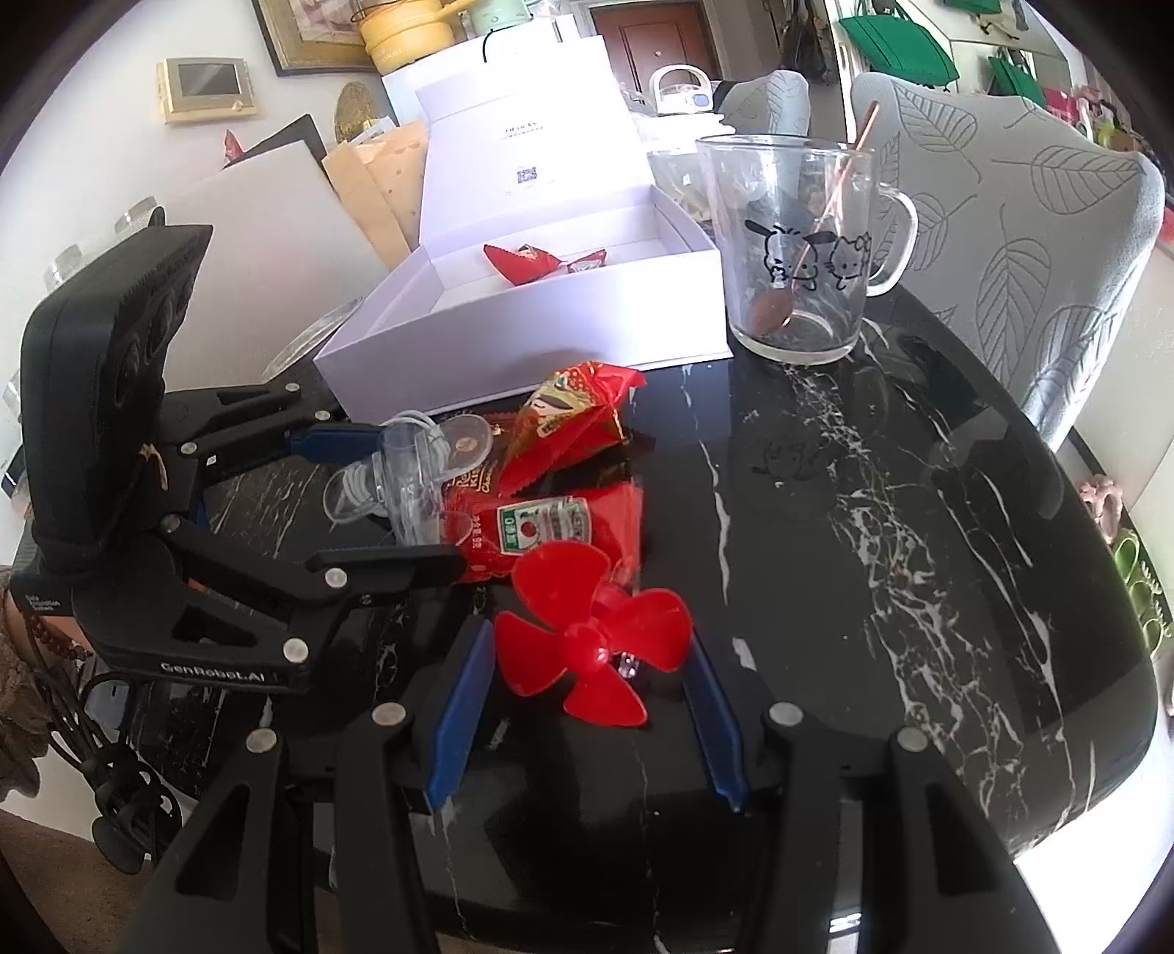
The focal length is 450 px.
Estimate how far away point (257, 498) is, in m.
0.248
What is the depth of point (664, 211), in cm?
29.5
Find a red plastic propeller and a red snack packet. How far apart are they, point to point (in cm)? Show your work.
Red plastic propeller: at (560, 581), depth ≈ 11.1 cm
Red snack packet: at (569, 419), depth ≈ 15.1 cm
Difference in the image plane ≈ 4.8 cm
Depth difference = 15.1 − 11.1 = 4.0 cm
Total distance = √(difference in the image plane² + depth difference²) = √(4.8² + 4.0²) = 6.2 cm
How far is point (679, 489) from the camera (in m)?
0.167
